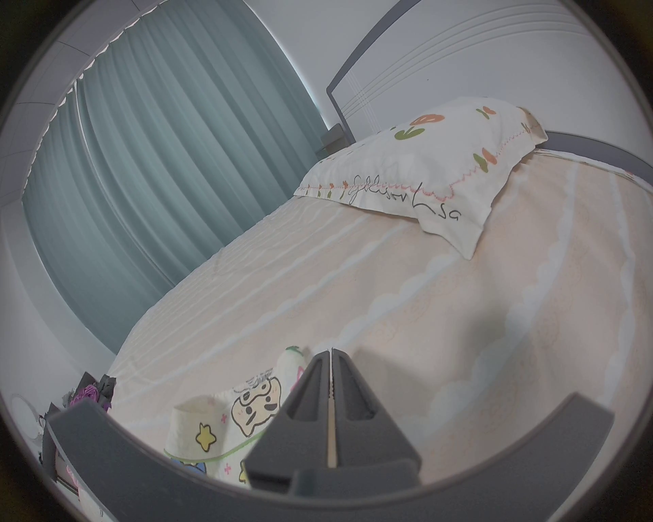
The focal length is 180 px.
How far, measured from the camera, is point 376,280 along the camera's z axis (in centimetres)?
15.0

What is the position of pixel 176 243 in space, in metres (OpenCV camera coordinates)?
(-1.105, -0.135, 1.049)

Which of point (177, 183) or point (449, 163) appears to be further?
point (177, 183)

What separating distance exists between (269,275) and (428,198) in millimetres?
240

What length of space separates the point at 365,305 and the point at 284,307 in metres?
0.096

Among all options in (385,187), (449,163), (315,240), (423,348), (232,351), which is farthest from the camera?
(315,240)

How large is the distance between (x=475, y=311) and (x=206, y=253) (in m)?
1.456

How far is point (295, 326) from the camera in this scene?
15.6cm

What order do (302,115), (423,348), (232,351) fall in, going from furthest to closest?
(302,115) > (232,351) > (423,348)

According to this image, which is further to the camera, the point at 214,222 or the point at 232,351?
the point at 214,222

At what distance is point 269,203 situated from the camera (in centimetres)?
118.1

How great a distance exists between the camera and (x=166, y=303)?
0.665 meters

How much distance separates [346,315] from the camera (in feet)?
0.449

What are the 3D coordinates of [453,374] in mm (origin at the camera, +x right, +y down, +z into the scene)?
(64, 58, 68)

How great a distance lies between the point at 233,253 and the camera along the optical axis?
58.8cm

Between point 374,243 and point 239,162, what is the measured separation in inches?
47.70

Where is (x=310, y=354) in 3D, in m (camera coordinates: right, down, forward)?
(-0.012, 0.071, 0.125)

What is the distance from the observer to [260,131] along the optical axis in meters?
0.980

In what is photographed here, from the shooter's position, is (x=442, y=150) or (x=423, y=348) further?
(x=442, y=150)

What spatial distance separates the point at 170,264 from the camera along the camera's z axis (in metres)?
1.089

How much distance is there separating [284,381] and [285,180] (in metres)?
1.285

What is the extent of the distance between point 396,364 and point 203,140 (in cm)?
143.3

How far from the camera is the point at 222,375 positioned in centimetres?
14.7
